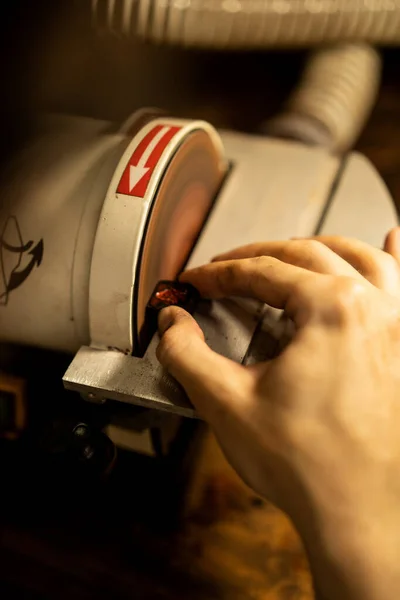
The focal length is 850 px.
[request] What's the span of the sanding disc at [149, 222] along its longest direction? No need to be exact. Answer in a sentence.
[reply] It's 13 centimeters long.
[request] In the real world, how long is the small red object? No need to be exact. Tell me briefly.
[reply] Looks like 3 centimeters.
